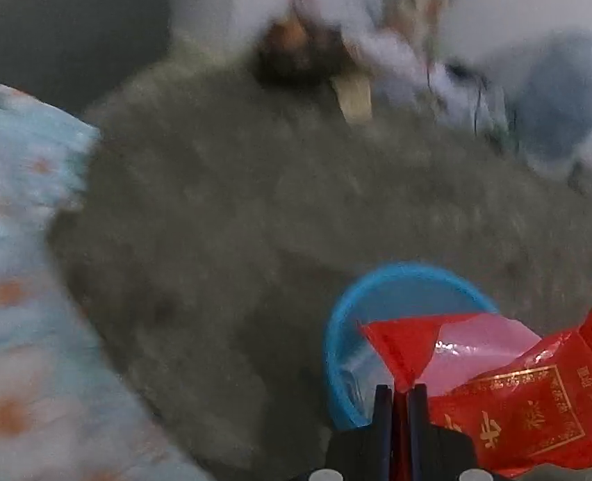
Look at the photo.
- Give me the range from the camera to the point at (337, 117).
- Close to 105.7cm.
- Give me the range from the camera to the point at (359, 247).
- Close to 83.1cm.
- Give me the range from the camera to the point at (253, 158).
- Close to 92.9cm.
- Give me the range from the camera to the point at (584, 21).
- Close to 92.4cm.
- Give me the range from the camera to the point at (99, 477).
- Close to 13.8cm.
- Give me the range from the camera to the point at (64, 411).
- Close to 15.1cm.
